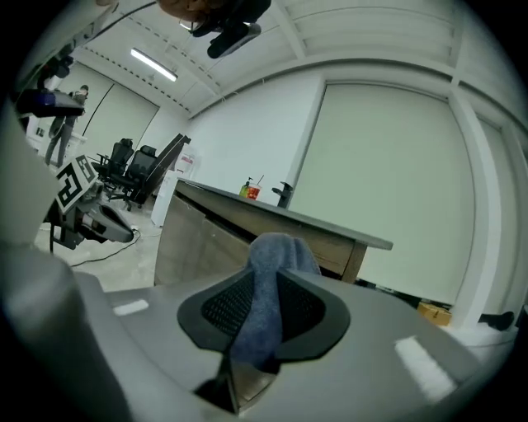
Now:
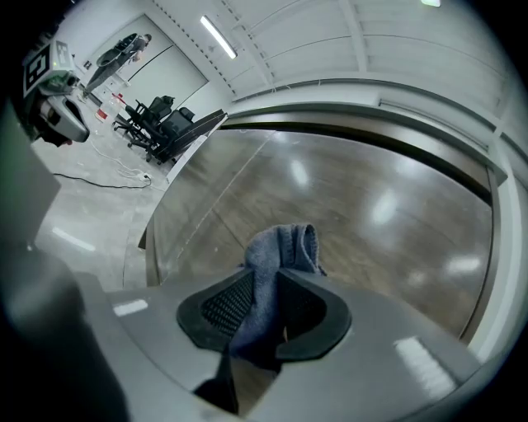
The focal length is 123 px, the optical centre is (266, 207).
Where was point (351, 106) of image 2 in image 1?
[239, 201]
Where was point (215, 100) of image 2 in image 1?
[172, 125]
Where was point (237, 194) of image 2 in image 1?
[199, 269]
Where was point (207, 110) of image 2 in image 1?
[166, 138]
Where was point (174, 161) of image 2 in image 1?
[153, 196]
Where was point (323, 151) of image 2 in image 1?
[226, 247]
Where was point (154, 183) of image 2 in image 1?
[143, 232]
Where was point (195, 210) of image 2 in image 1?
[183, 274]
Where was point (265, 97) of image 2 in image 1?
[217, 108]
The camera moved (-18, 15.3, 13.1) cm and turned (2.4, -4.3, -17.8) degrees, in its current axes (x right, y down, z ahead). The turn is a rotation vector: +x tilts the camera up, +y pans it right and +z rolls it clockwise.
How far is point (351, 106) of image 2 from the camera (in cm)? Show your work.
Same point in image 1: (239, 201)
Lens distortion: too large to triangulate
Estimated depth ~ 14.9 cm
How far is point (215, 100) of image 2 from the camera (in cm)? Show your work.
Same point in image 1: (172, 125)
Lens distortion: too large to triangulate
Estimated depth ~ 280.0 cm
